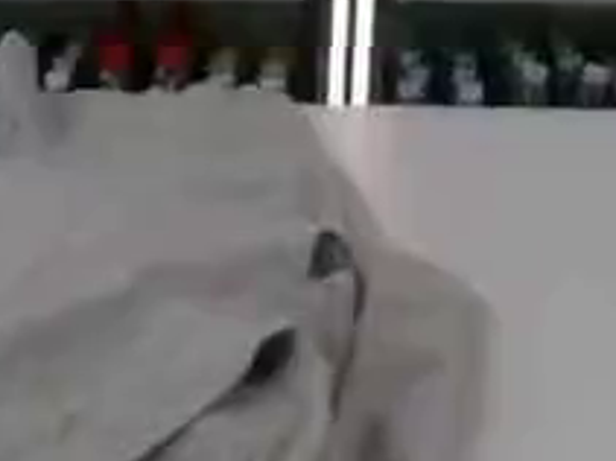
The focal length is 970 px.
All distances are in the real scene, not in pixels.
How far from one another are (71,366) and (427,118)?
0.307 meters

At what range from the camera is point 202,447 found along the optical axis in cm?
25.4

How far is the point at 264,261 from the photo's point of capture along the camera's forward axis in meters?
0.367

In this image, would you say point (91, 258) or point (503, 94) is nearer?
point (91, 258)

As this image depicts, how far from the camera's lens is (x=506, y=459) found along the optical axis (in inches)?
11.05

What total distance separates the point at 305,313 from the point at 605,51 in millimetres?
1214

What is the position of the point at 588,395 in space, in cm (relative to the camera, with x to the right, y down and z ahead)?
(9.1, 5.4, 31.3)

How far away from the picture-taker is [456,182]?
46.9cm

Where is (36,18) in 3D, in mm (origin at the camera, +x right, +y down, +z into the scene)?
(-411, -313, 1497)

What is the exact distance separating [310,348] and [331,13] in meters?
0.932

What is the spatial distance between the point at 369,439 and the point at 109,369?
0.273 ft

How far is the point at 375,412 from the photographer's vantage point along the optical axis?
0.985 feet

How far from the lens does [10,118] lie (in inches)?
19.76

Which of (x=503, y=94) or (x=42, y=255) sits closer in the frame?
(x=42, y=255)

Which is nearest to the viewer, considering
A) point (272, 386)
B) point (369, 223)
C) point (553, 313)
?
point (272, 386)

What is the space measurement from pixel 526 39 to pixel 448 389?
121.1 cm

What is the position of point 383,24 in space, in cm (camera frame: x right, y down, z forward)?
(8.9, -24.1, 120.9)

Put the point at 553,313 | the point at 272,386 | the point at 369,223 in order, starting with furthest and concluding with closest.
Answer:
1. the point at 369,223
2. the point at 553,313
3. the point at 272,386

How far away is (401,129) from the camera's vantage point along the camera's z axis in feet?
1.758

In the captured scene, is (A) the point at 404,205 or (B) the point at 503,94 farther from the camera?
(B) the point at 503,94

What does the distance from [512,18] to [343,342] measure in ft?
4.042

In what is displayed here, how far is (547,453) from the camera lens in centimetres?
28.5

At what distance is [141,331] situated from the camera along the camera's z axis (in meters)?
0.315
